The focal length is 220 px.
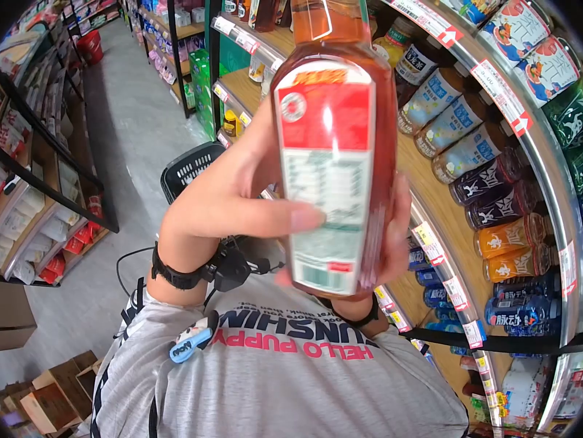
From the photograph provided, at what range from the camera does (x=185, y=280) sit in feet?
0.661

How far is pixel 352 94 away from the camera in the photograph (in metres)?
0.075

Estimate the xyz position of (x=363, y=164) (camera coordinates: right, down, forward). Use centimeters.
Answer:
(3.0, -2.3, 8.8)

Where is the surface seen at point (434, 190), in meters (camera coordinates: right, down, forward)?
(0.297, -0.062, 0.395)

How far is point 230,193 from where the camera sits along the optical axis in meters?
0.114

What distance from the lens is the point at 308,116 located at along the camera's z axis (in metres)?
0.087

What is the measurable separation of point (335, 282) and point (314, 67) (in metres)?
0.107

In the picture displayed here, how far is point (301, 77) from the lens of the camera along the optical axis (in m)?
0.080

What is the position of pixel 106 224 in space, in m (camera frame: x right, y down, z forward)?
(-1.243, 0.020, 1.127)

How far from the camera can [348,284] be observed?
4.60 inches

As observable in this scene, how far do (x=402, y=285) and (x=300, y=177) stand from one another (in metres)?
0.697

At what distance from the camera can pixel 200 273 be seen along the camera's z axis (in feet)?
0.702

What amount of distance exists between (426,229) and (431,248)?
0.132 feet

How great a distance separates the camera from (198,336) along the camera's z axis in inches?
5.68

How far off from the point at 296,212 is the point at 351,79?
6.1 centimetres

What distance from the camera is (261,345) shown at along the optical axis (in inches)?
6.83
